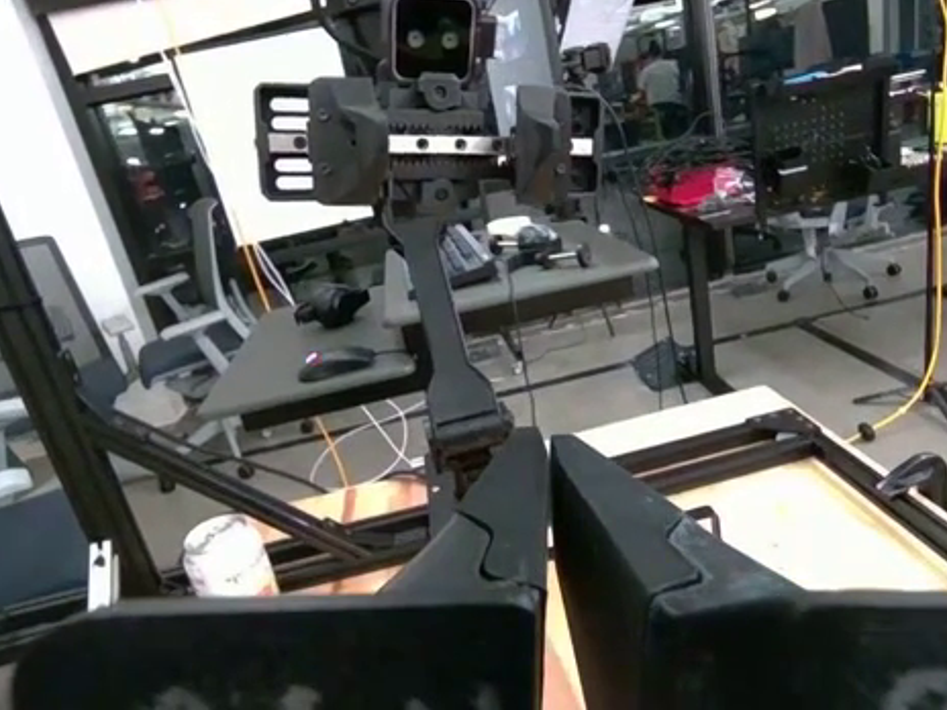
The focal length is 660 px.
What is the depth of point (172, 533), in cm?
245.0
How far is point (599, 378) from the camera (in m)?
3.071
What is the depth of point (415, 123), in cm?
35.3
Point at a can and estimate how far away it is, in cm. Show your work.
Pixel: (225, 558)
Opposite edges: (184, 555), (266, 555)
Size in pixels = 266 − 184 = 82 px
Real size ≈ 6.7 cm
Depth = focal length × real size / size in pixels = 660 × 6.7 / 82 = 53.9 cm
